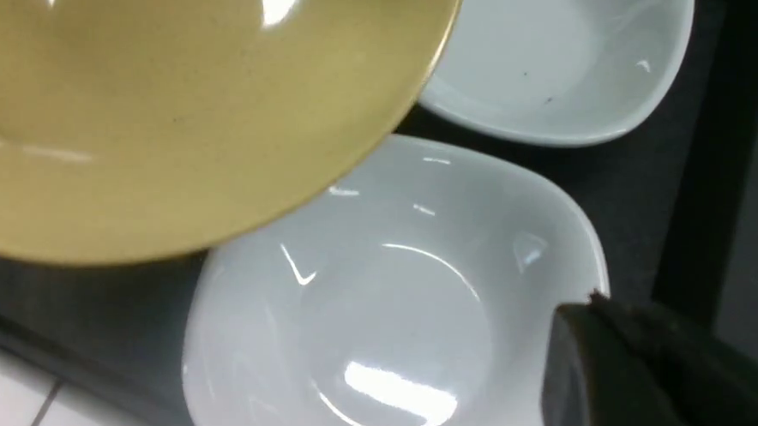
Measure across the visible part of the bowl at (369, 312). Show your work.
Real span ~ 12.6 cm
Opposite edges: (195, 294), (588, 294)
Span in pixels = 588 - 195 = 393 px
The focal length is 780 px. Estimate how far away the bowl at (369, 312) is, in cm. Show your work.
Distance = focal length * real span / span in pixels = 780 * 12.6 / 393 = 25.0 cm
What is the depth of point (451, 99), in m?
0.302
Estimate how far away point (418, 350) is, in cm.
26.5
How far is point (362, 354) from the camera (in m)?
0.264
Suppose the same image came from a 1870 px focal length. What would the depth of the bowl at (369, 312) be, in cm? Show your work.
Distance = focal length * real span / span in pixels = 1870 * 12.6 / 393 = 60.0 cm
